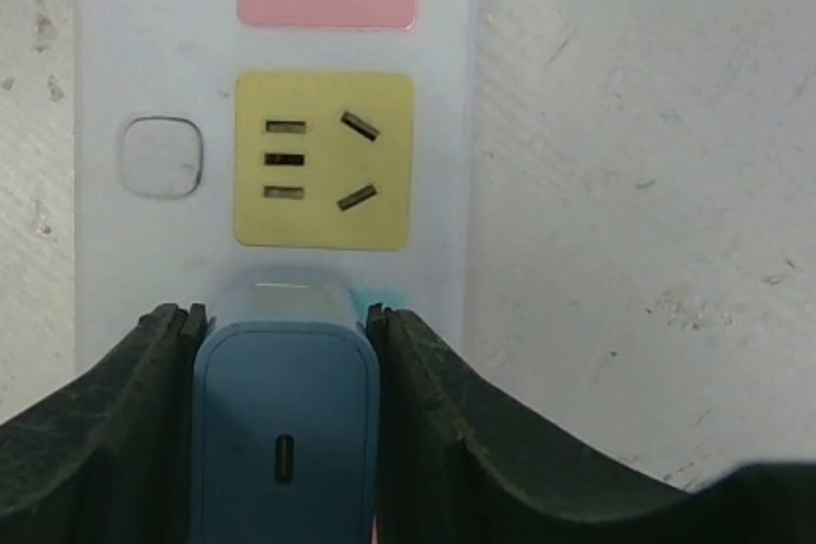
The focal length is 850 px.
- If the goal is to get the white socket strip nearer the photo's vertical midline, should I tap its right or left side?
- left
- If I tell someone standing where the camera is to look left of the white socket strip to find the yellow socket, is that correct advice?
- no
